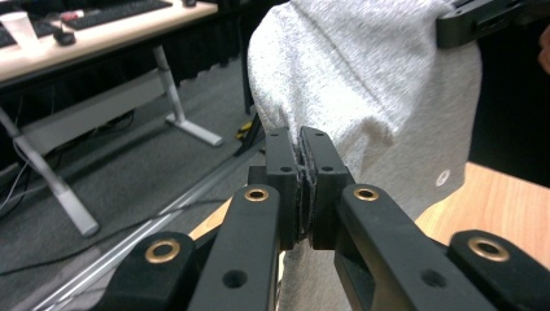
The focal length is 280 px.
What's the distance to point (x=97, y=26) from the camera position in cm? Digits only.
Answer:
107.8
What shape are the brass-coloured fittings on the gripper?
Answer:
They are round, like small rings.
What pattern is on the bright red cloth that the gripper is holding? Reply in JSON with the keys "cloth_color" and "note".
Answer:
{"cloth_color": "light grey", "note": "The cloth in the gripper is not bright red; it is a light, speckled grey."}
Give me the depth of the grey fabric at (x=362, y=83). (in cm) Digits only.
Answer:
16.9
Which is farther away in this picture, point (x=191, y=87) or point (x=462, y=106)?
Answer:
point (x=191, y=87)
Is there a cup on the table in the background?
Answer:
Yes, a white one.
